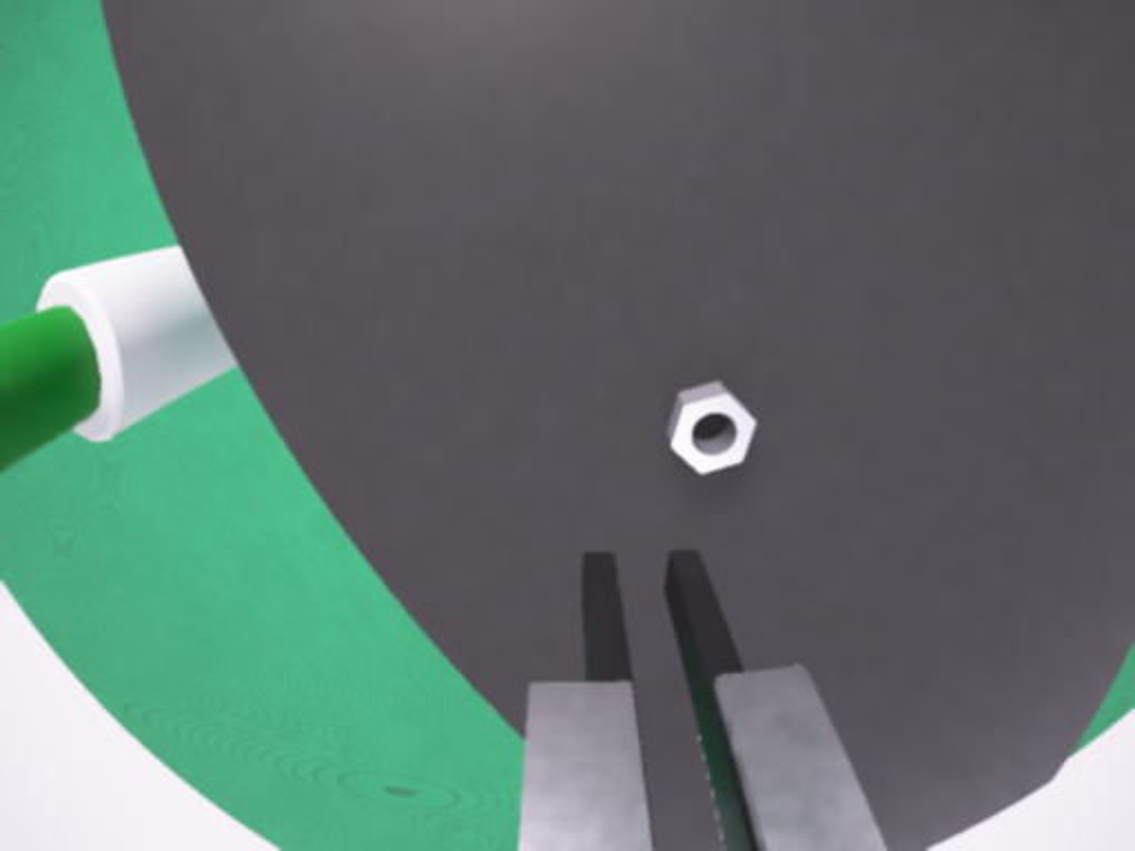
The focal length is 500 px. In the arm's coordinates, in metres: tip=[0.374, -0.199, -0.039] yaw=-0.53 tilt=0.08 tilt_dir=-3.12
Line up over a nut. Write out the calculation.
Nut: at (717, 446)
Where the gripper would land: (630, 466)
Gap right in the picture ≈ 0.030 m
Gap up in the picture ≈ 0.013 m
Picture right, in the arm's axes = (cos(yaw), sin(yaw)) = (cos(-0.53), sin(-0.53)) = (0.863, -0.506)
Picture up, in the arm's axes = (-sin(yaw), cos(yaw)) = (0.506, 0.863)
Move = gap right × picture right + gap up × picture up = 0.030 × (0.863, -0.506) + 0.013 × (0.506, 0.863) = (0.032, -0.004) m
Goal = tip + move = (0.374, -0.199) + (0.032, -0.004) = (0.406, -0.203) m
Distance to move = √(0.032² + (-0.004)²) = 0.032 m
Lined up to begin with (within 0.02 m)? 0.032 ≥ 0.02, so no
